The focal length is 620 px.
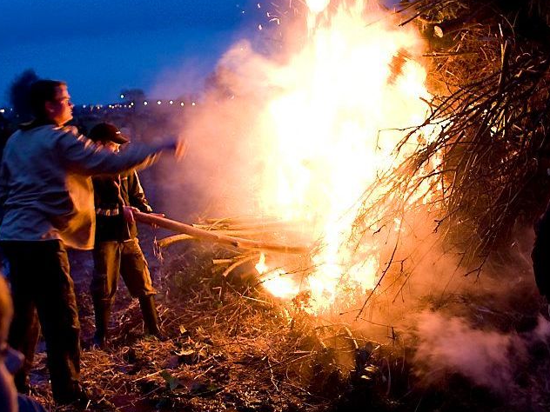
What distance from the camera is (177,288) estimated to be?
7724 millimetres

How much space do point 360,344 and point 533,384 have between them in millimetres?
1386

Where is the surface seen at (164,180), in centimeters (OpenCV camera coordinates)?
(-345, -80, 1917)

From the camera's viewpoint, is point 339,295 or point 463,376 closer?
point 463,376

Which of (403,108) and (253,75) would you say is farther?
(253,75)

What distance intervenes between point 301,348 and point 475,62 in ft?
10.3

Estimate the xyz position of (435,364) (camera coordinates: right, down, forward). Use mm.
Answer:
(1215, 1202, 4647)

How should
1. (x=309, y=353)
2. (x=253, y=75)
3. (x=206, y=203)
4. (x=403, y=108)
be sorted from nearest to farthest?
(x=309, y=353)
(x=403, y=108)
(x=253, y=75)
(x=206, y=203)

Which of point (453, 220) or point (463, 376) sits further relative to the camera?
point (453, 220)

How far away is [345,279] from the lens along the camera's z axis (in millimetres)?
6069

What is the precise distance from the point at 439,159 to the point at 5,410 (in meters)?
5.60

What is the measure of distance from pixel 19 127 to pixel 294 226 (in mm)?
3162

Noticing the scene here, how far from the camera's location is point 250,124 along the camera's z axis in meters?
10.2

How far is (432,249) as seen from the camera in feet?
19.8

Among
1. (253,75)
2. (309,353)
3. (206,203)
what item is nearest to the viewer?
(309,353)

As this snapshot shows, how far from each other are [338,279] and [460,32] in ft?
8.51

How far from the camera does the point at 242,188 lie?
9.50m

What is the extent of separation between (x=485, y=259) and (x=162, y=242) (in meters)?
3.10

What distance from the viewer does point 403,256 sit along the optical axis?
20.2 feet

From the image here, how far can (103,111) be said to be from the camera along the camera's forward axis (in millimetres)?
33091

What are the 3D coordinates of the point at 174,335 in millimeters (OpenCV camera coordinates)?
(-1055, 1366, 6440)

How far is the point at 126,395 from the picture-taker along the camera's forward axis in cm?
506

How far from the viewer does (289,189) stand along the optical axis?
7.71 meters
